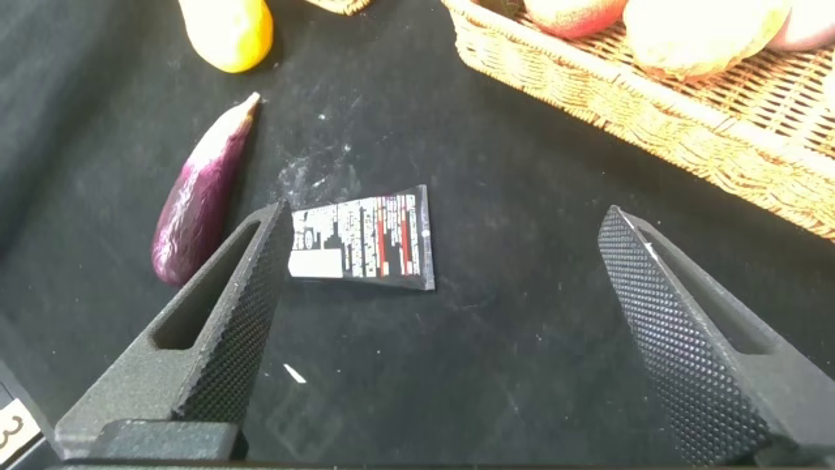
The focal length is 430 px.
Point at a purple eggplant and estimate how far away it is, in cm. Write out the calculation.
Position in the image: (189, 226)
Opposite edges: (175, 285), (220, 117)
Size in pixels = √((220 - 175)² + (285 - 117)²) = 174 px
True size ≈ 14.4 cm
Distance = focal length · true size / size in pixels = 430 · 14.4 / 174 = 35.6 cm
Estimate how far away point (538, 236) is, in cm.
28.3
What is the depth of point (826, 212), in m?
0.21
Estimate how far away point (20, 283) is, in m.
0.42
